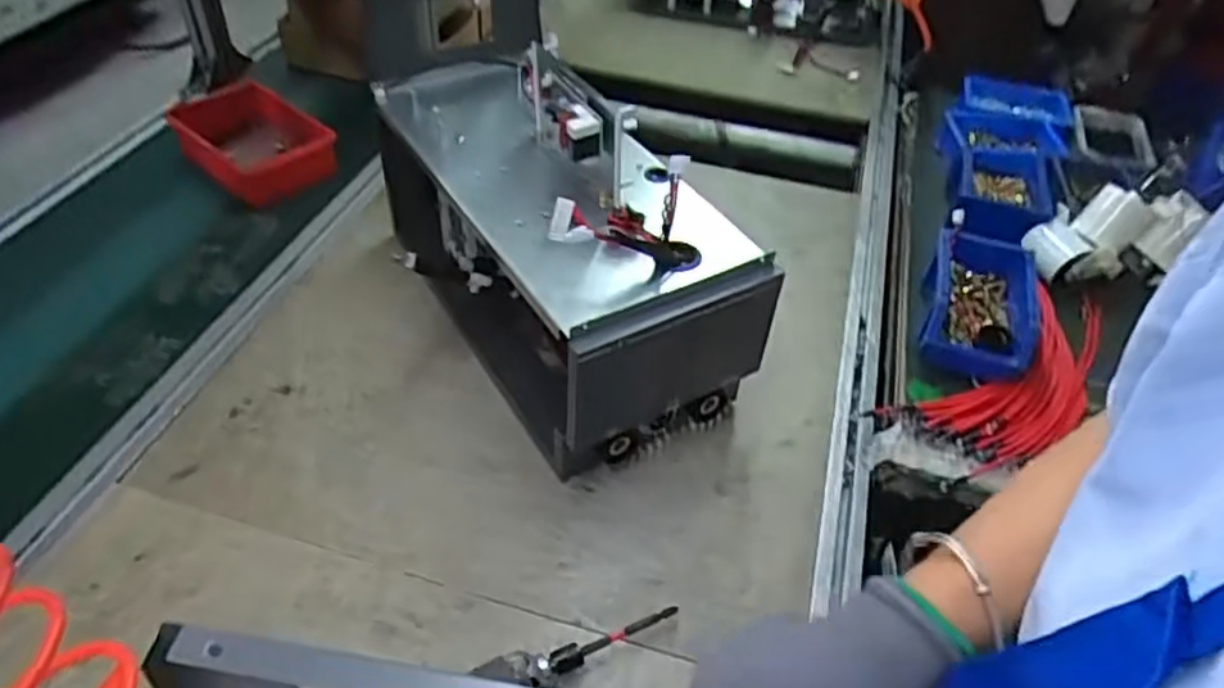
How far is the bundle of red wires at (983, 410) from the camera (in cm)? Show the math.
Edge pixels: (857, 418), (1100, 309)
Physical size ≈ 26.9 cm
Apparent size = √((1100 − 857)² + (418 − 309)²) = 266 px
Focal length ≈ 800 px
Depth = focal length × physical size / apparent size = 800 × 26.9 / 266 = 80.9 cm
